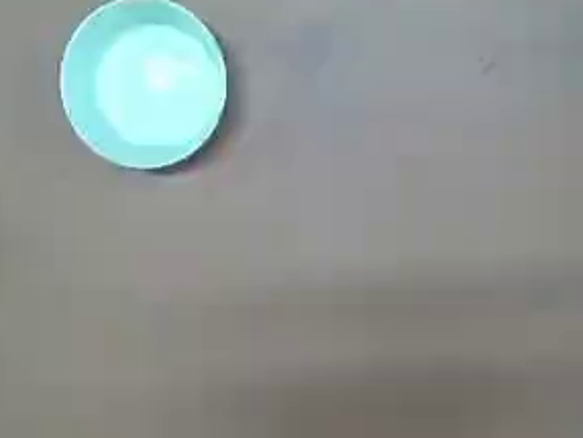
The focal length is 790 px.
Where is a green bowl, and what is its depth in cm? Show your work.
Position in the image: (143, 70)
Edges: (62, 82), (225, 82)
Span in the image = 225 − 62 = 163 px
Actual span ≈ 11.7 cm
Depth = focal length × actual span ÷ span in the image = 790 × 11.7 ÷ 163 = 56.7 cm
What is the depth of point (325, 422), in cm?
63.4
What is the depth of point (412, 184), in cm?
60.1
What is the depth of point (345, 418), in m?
0.633
